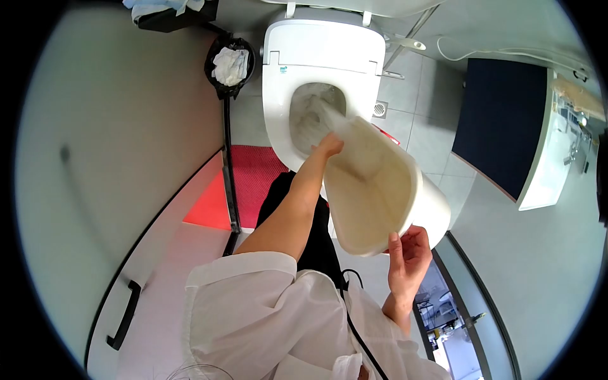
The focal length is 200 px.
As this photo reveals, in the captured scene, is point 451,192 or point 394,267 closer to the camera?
point 394,267

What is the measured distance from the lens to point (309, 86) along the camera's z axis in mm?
701

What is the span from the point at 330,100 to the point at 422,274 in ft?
2.279

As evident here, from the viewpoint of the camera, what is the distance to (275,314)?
0.161 meters

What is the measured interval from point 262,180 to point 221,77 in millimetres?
725

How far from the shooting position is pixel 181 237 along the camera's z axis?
2.147 feet

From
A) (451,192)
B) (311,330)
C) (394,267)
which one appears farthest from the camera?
(451,192)

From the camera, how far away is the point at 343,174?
24.59 inches

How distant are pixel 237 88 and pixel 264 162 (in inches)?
22.27

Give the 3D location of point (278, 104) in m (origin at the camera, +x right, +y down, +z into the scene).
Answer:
(-0.129, -0.257, 0.645)

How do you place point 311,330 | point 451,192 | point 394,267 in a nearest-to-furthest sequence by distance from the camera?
point 311,330 < point 394,267 < point 451,192

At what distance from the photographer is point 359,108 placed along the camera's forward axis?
26.51 inches

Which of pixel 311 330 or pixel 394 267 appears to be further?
pixel 394 267

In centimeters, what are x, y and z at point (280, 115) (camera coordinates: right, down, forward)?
(-12.6, -22.5, 66.7)

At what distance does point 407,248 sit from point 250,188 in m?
1.156

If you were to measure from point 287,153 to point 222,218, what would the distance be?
2.865ft

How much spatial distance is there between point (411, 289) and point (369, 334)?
0.316 ft

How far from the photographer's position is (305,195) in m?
0.342

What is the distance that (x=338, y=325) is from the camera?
19.1cm

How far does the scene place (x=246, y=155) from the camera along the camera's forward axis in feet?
3.785

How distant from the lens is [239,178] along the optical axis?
122.6cm

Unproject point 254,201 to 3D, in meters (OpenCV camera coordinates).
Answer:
(-0.425, 0.160, 1.327)
